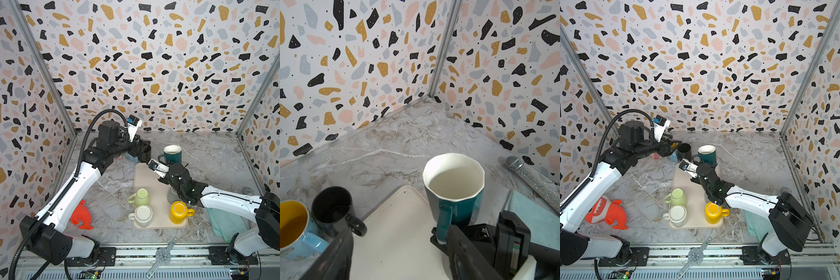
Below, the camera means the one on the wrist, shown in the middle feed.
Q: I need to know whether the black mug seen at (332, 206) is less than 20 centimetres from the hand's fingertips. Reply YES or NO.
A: NO
